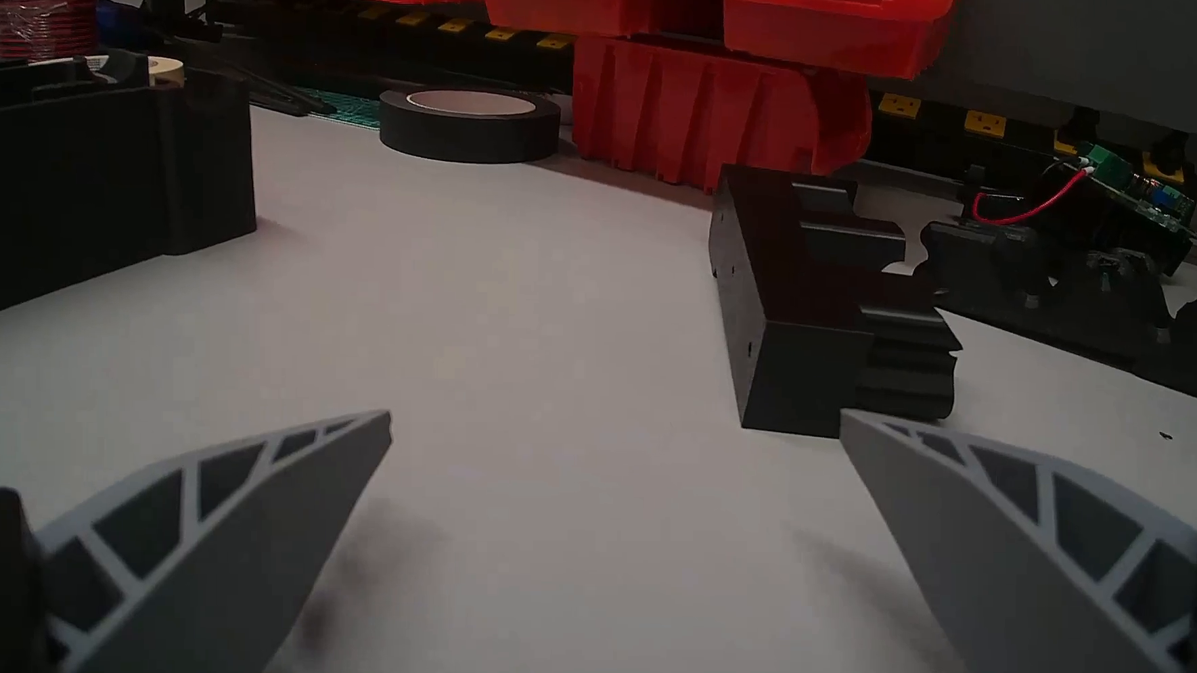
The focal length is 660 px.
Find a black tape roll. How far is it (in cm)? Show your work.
Position in the image: (438, 125)
Endpoints: (380, 121), (558, 131)
Size in the image = √((558 - 380)² + (131 - 121)²) = 178 px
Actual size ≈ 10.3 cm
Distance = focal length × actual size / size in the image = 660 × 10.3 / 178 = 38.2 cm
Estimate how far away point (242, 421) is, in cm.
14.4
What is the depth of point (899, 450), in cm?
9.1
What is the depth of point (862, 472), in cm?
10.2
